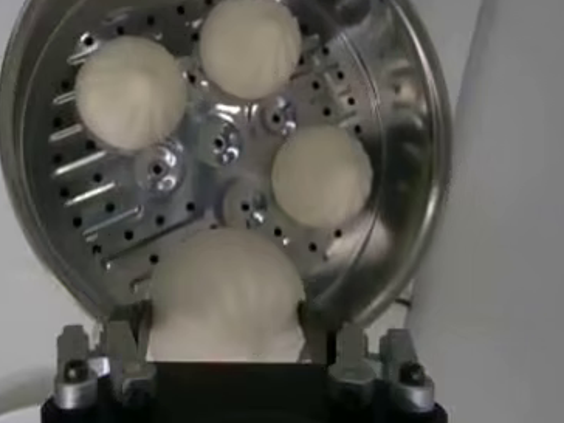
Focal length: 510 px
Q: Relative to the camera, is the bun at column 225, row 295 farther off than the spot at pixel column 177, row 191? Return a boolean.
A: False
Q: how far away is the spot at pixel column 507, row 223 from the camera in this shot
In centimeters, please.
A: 54.7
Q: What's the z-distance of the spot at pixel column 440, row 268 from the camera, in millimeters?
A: 608
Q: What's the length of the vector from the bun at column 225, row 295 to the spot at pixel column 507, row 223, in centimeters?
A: 40.5
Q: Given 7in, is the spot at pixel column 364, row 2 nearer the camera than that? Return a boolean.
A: False
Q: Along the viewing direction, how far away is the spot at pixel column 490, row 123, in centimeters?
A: 62.0
